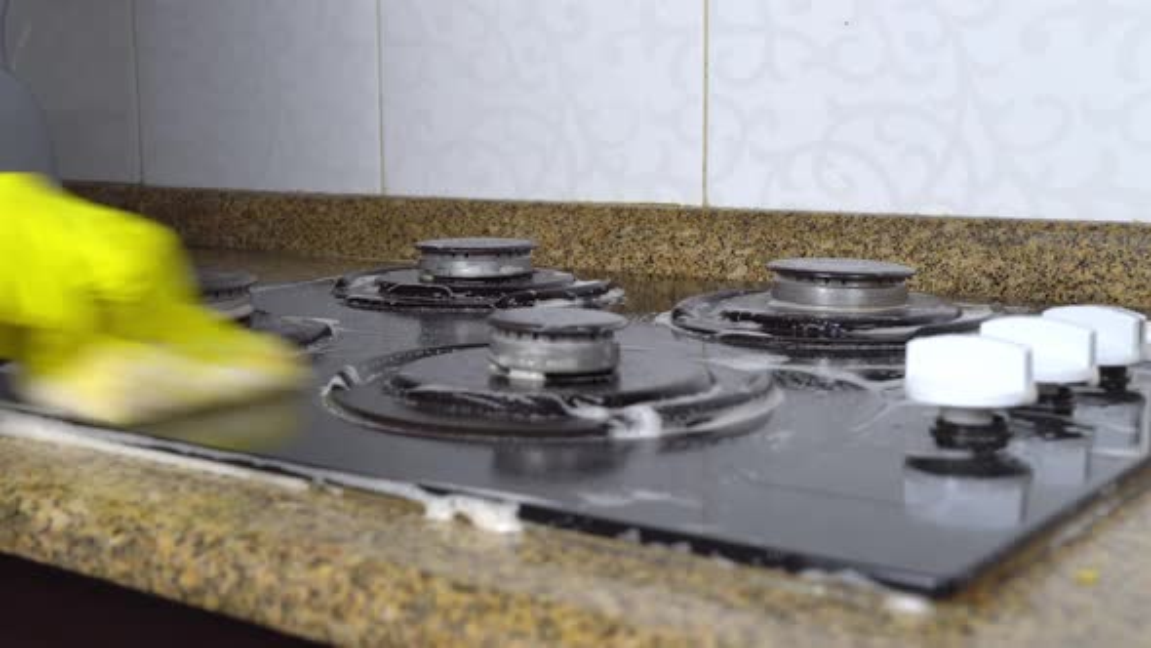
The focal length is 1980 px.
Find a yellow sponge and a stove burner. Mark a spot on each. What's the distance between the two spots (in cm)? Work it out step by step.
Yellow sponge: pixel (158, 379), depth ≈ 75.1 cm
Stove burner: pixel (551, 387), depth ≈ 76.0 cm
Offset across the image ≈ 14.8 cm
Depth offset = 76.0 - 75.1 = 0.9 cm
Total distance = √(offset across the image² + depth offset²) = √(14.8² + 0.9²) = 14.8 cm
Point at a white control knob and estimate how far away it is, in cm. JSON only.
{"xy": [968, 373], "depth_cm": 68.6}
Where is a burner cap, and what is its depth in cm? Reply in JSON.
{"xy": [841, 283], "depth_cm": 96.8}
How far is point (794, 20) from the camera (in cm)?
117.1
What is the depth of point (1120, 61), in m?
1.059
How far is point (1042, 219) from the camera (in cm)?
110.2
